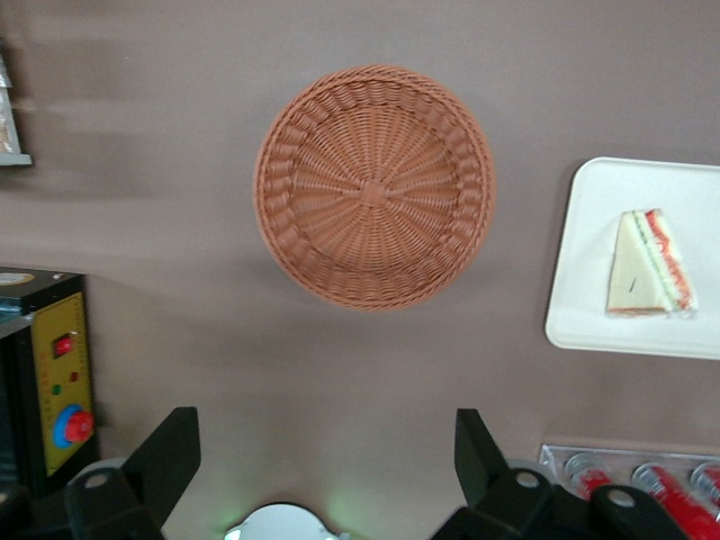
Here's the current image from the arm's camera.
The camera's distance to the point at (177,392) is greater than its distance to the point at (497,165) by 0.090 meters.
Relative to the camera, the point at (271,332) sits at a depth of 0.634 meters.
The picture puts the point at (318,440) at a depth of 0.678 meters.
The scene depth at the point at (559,98) is 0.549 meters.
Depth comparison of the point at (299,365) and the point at (552,487): the farther is the point at (299,365).
The direct distance between the point at (552,487) and the point at (559,98) works out to 0.563 meters.
In the real scene, the point at (318,440) and the point at (299,365) are separated by 0.130 meters, point to point.
